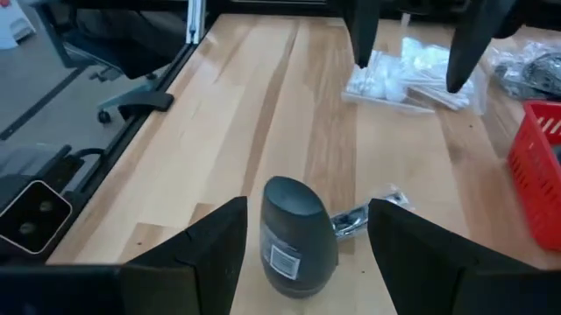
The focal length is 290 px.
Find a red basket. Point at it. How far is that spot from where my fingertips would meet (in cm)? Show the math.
Where the fingertips would meet: pixel (309, 207), depth ≈ 10.9 cm
Red basket: pixel (532, 160), depth ≈ 21.5 cm
Ahead = object depth - fingertip depth = 21.5 - 10.9 = 10.6 cm
Right of the fingertips ≈ 18.1 cm
Down from the fingertips ≈ -1.7 cm
Total distance = sqrt(ahead^2 + right^2 + down^2) = sqrt(10.6^2 + 18.1^2 + (-1.7)^2) = 21.0 cm
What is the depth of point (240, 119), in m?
0.313
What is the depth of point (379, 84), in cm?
32.1
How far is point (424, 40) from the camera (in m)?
0.406
